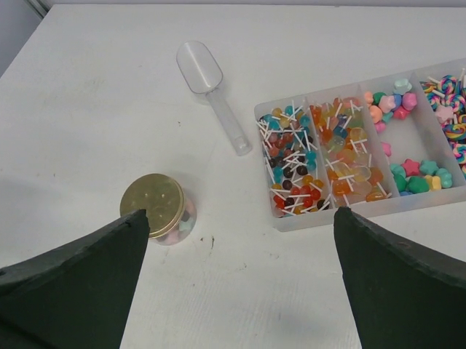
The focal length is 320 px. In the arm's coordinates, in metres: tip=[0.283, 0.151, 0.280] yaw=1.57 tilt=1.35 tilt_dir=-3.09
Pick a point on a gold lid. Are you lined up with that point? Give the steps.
Gold lid: pixel (153, 193)
Spot straight below the gripper: (290, 287)
Gap right in the picture: about -0.159 m
Gap up in the picture: about 0.111 m
Picture right, in the arm's axes = (cos(yaw), sin(yaw)) = (cos(1.57), sin(1.57)) = (0.001, 1.000)
Picture up, in the arm's axes = (-sin(yaw), cos(yaw)) = (-1.000, 0.001)
Move = gap right * picture right + gap up * picture up = -0.159 * (0.001, 1.000) + 0.111 * (-1.000, 0.001) = (-0.111, -0.159) m
New position = tip + move = (0.283, 0.151) + (-0.111, -0.159) = (0.172, -0.008) m
Distance to move = sqrt((-0.111)^2 + (-0.159)^2) = 0.194 m
Lined up (within 0.02 m)? 0.194 >= 0.02, so no
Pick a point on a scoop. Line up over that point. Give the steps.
Scoop: pixel (198, 65)
Spot straight below the gripper: (290, 287)
Gap right in the picture: about -0.121 m
Gap up in the picture: about 0.344 m
Picture right, in the arm's axes = (cos(yaw), sin(yaw)) = (cos(1.57), sin(1.57)) = (0.001, 1.000)
Picture up, in the arm's axes = (-sin(yaw), cos(yaw)) = (-1.000, 0.001)
Move = gap right * picture right + gap up * picture up = -0.121 * (0.001, 1.000) + 0.344 * (-1.000, 0.001) = (-0.344, -0.121) m
New position = tip + move = (0.283, 0.151) + (-0.344, -0.121) = (-0.061, 0.030) m
Distance to move = sqrt((-0.344)^2 + (-0.121)^2) = 0.365 m
Lined up before moving (within 0.02 m)? 0.365 >= 0.02, so no
